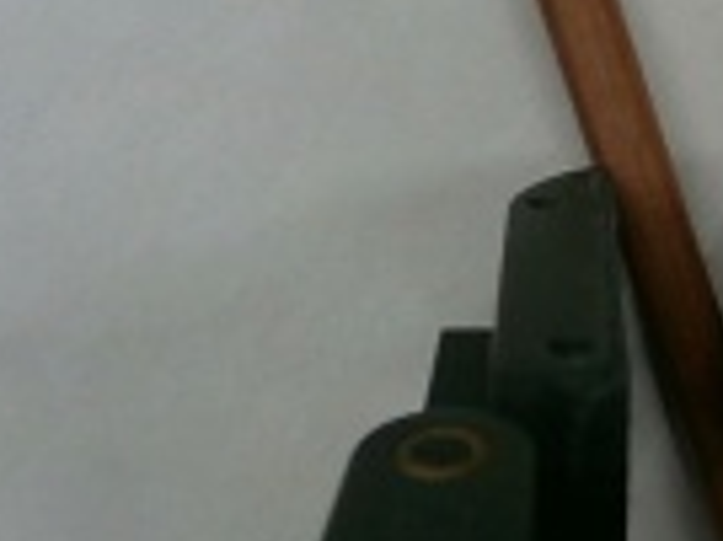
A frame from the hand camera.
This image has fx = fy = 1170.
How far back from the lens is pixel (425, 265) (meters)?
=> 0.113
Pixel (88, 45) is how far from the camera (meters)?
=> 0.117
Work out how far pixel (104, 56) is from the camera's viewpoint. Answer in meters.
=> 0.117
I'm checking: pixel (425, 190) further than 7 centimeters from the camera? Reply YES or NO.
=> YES
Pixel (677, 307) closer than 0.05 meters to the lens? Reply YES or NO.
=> NO
